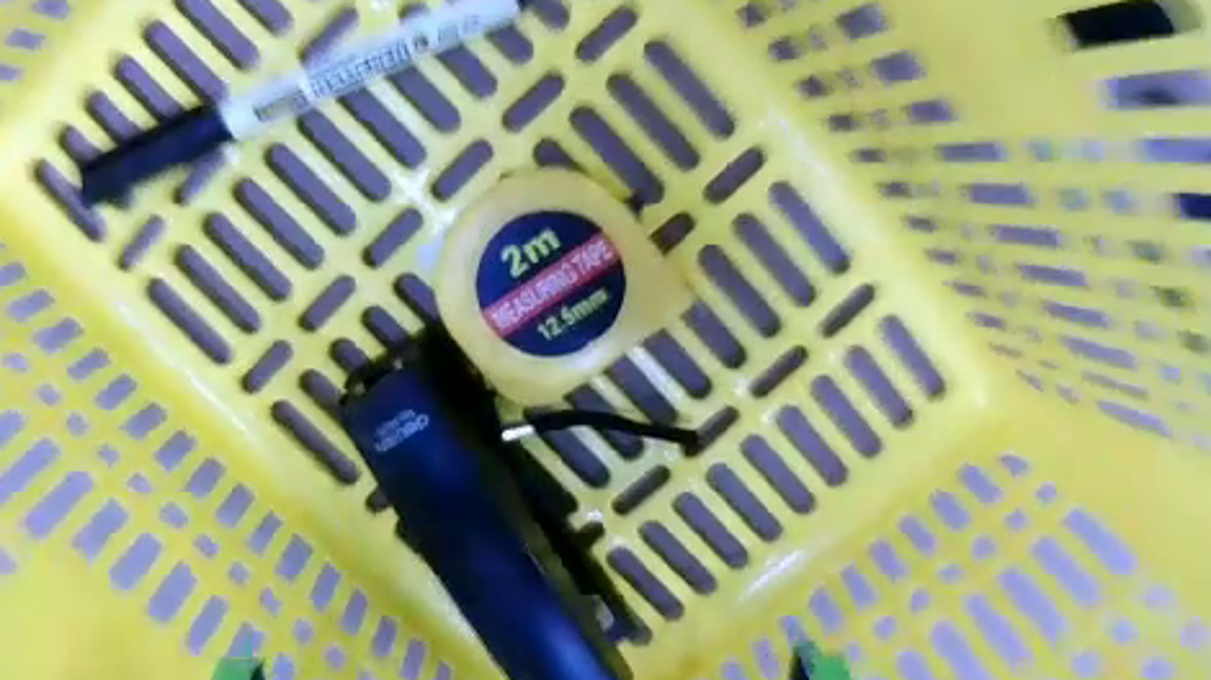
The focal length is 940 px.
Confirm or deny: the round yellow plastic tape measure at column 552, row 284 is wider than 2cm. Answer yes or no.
Yes
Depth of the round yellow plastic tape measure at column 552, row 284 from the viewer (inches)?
I'd estimate 9.6in.
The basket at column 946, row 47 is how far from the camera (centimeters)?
It's 15.5cm away.
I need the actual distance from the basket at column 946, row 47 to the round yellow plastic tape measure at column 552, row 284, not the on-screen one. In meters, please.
The distance is about 0.120m.
